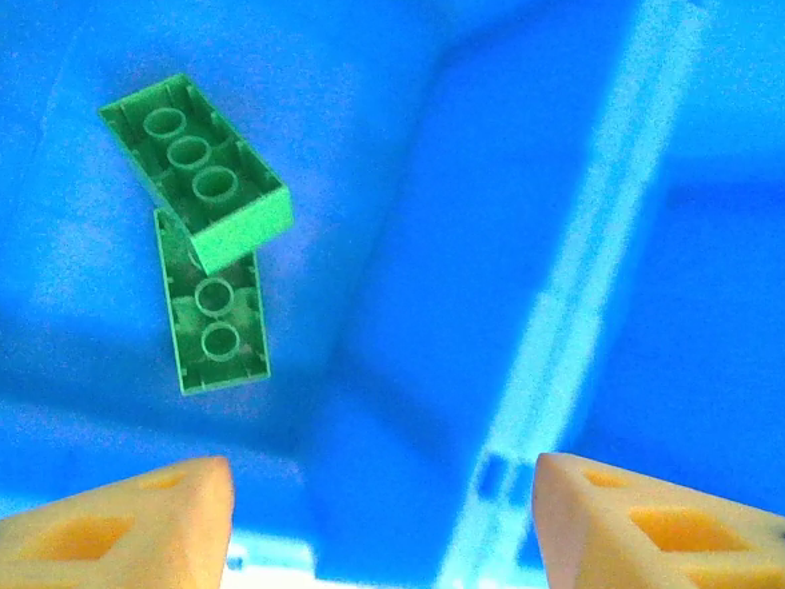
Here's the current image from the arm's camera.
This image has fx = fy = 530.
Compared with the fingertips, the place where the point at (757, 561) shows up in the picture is lower.
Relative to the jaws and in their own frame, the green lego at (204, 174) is 5 centimeters to the left, 4 centimeters up and 9 centimeters forward.
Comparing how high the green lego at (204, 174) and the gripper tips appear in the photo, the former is higher.
